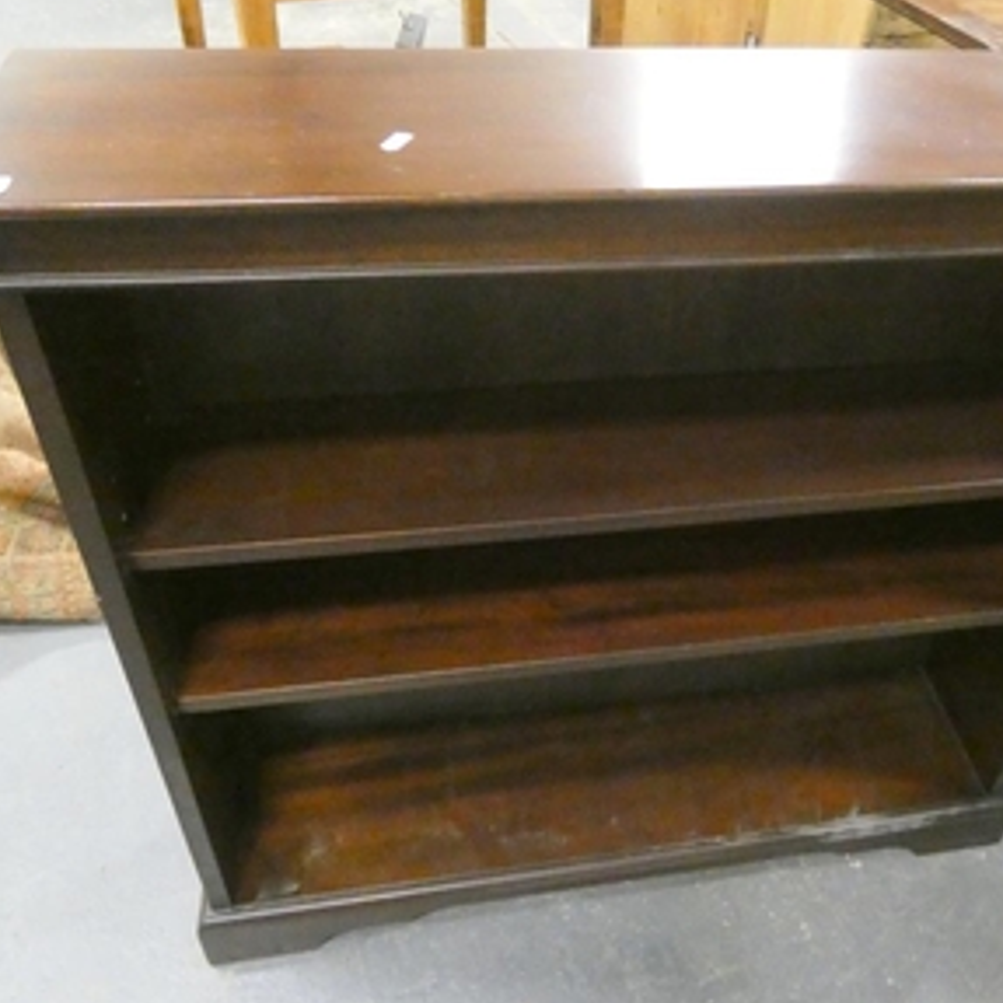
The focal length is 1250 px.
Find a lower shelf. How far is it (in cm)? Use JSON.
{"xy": [595, 802], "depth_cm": 148.8}
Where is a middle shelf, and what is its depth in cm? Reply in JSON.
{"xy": [585, 606], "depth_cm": 126.0}
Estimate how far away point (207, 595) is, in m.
1.232
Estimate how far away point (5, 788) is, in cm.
155.2
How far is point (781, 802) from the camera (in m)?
1.499
